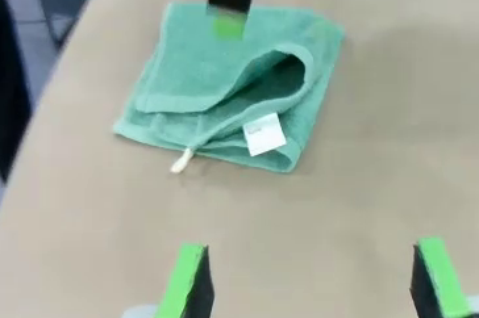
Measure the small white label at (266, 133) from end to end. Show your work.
Physical size ≈ 3.3 cm
Endpoints: (246, 141), (281, 128)
Size in the image = √((281 - 246)² + (141 - 128)²) = 37 px
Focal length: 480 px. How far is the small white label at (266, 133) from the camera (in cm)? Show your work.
Distance = focal length × physical size / size in the image = 480 × 3.3 / 37 = 42.8 cm
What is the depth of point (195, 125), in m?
0.45
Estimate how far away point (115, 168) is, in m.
0.42
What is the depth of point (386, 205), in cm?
40.9
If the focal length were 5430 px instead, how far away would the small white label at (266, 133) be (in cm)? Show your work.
Distance = focal length × physical size / size in the image = 5430 × 3.3 / 37 = 484.3 cm
